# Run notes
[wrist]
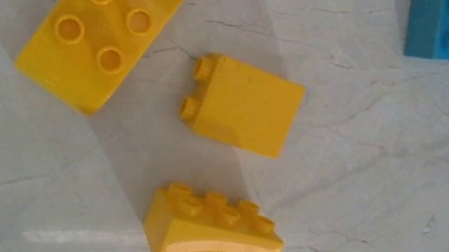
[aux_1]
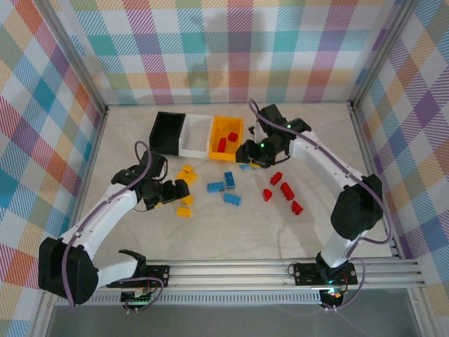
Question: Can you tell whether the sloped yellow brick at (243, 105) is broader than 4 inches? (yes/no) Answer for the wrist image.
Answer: no

